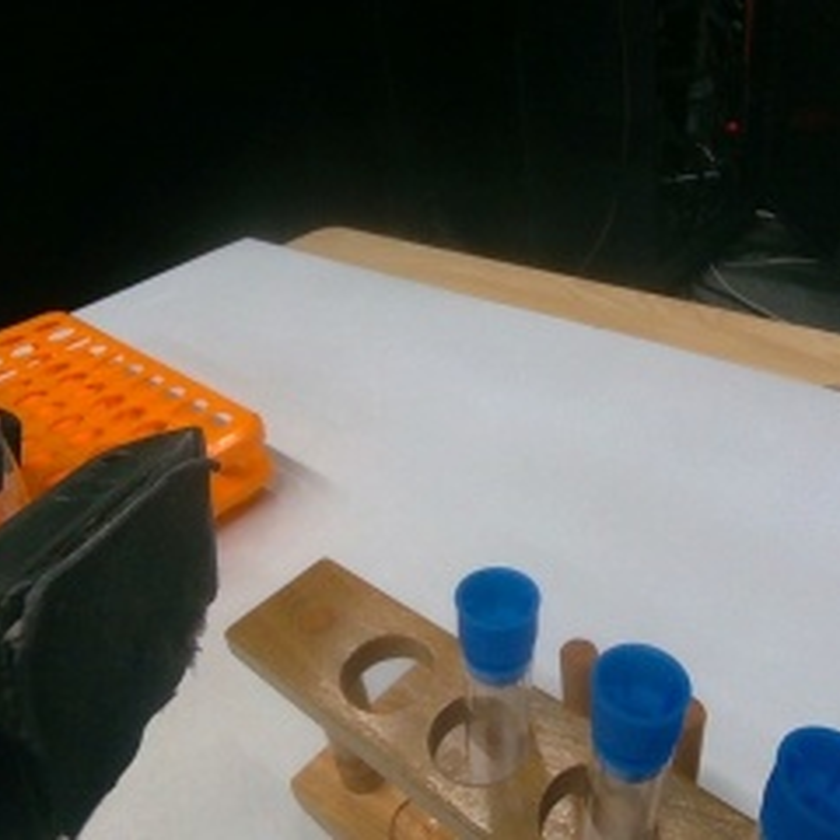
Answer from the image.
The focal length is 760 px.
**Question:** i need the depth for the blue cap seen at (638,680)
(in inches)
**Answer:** 5.1 in.

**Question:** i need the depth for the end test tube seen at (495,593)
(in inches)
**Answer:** 5.8 in.

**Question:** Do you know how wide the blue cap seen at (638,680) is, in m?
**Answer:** 0.014 m.

